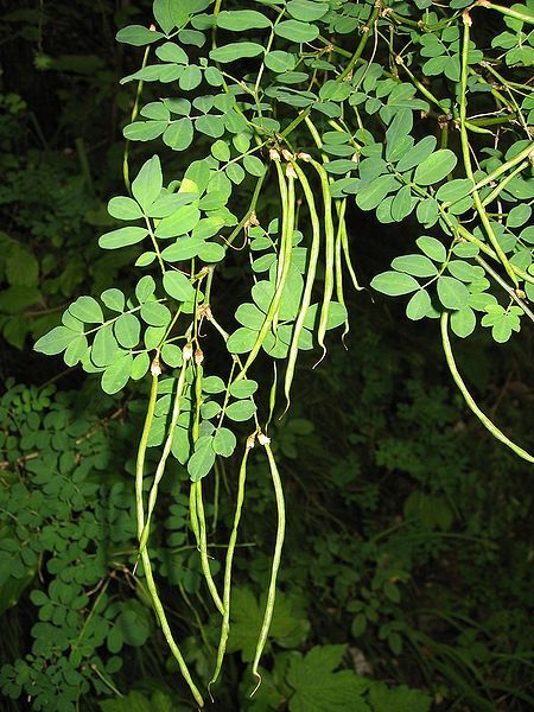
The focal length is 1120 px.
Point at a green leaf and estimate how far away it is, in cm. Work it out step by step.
Position in the image: (148, 183)
Edges: (144, 211), (154, 156)
Span in the image = √((154 − 144)² + (211 − 156)²) = 56 px
Real span ≈ 1.8 cm
Distance = focal length × real span ÷ span in the image = 1120 × 1.8 ÷ 56 = 36.0 cm
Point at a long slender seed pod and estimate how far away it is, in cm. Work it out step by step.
Position in the image: (140, 532)
Edges: (154, 358), (199, 705)
Span in the image = √((199 − 154)² + (705 − 358)²) = 350 px
Real span ≈ 11.2 cm
Distance = focal length × real span ÷ span in the image = 1120 × 11.2 ÷ 350 = 35.8 cm
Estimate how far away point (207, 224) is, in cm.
36.0
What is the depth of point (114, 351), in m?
0.37
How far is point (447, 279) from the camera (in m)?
0.37
